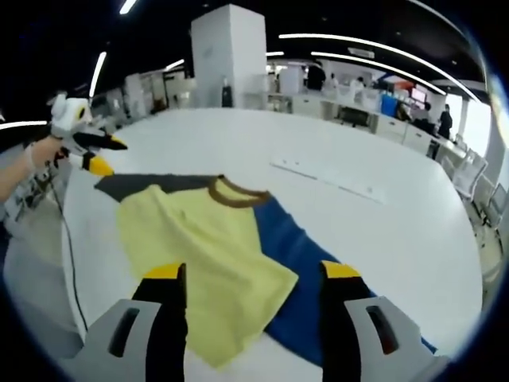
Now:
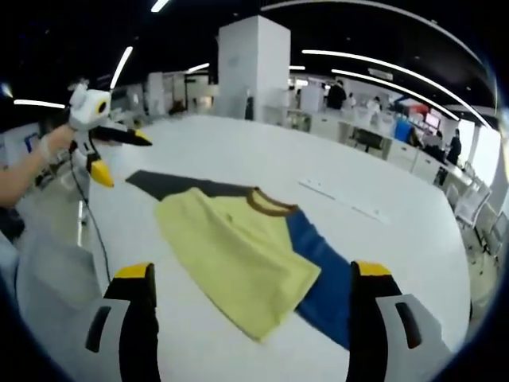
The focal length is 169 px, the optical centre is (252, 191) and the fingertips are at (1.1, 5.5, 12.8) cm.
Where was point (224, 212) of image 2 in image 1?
[179, 209]
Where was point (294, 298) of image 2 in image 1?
[261, 316]
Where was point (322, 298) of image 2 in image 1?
[299, 311]
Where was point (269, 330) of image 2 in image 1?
[231, 358]
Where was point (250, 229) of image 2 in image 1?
[204, 227]
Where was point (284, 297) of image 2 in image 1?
[247, 315]
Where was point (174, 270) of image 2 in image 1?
[129, 281]
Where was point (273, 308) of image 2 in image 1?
[235, 330]
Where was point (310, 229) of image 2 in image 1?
[286, 220]
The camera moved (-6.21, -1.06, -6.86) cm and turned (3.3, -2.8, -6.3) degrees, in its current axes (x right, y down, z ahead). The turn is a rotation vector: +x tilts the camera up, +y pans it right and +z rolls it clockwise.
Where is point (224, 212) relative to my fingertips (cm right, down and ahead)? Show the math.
Match in image 1: (179, 209)
Lens distortion: too large to triangulate
Depth by eye ~ 36.1 cm
Right of the camera = (x - centre x) * depth / focal length = (224 - 252) * 36.1 / 169 = -6.0 cm
Down from the camera = (y - centre y) * depth / focal length = (212 - 191) * 36.1 / 169 = 4.5 cm
From the fingertips = (right, down, depth) - fingertips = (-6.0, 4.5, 36.1) - (1.1, 5.5, 12.8) = (-7.1, -1.0, 23.3) cm
Would closing now pinch that exact spot? no
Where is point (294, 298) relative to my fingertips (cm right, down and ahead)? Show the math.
Match in image 1: (261, 316)
Lens distortion: too large to triangulate
Depth by eye ~ 20.4 cm
Right of the camera ~ 6.2 cm
Down from the camera ~ 15.5 cm
From the fingertips = (right, down, depth) - fingertips = (6.2, 15.5, 20.4) - (1.1, 5.5, 12.8) = (5.1, 10.0, 7.6) cm
Would closing now pinch that exact spot? no
